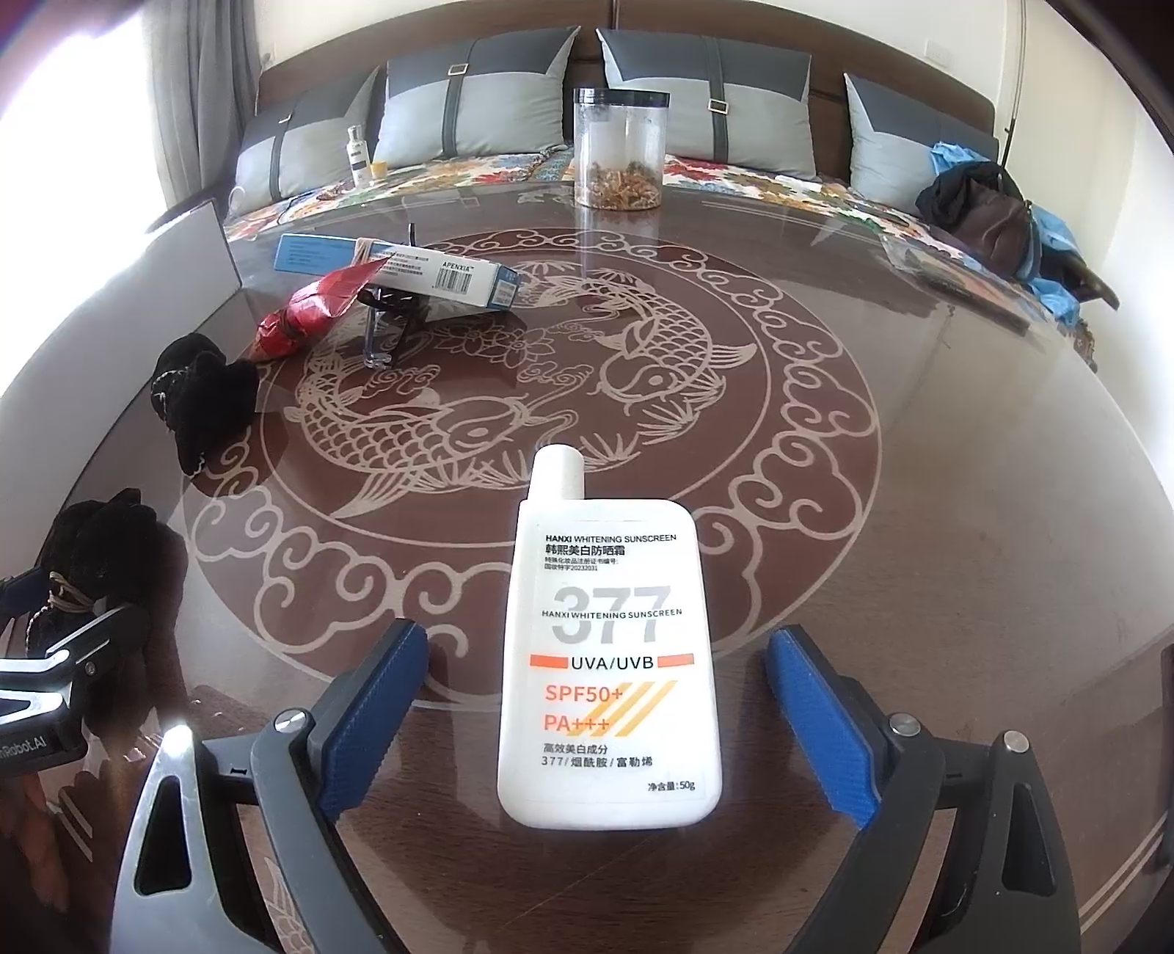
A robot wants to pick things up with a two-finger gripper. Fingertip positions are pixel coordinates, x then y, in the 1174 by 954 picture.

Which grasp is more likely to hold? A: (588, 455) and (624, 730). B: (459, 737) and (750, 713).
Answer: B

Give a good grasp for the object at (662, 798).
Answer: [[476, 613], [732, 614]]

